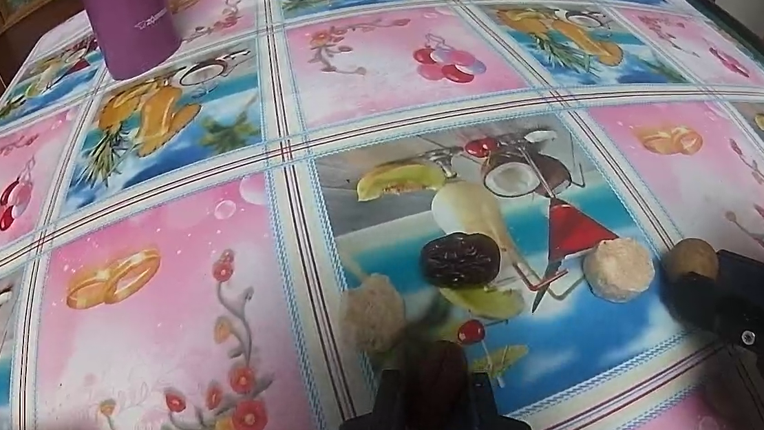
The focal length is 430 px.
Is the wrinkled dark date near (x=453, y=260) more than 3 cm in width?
no

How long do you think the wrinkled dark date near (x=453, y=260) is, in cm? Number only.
2.6

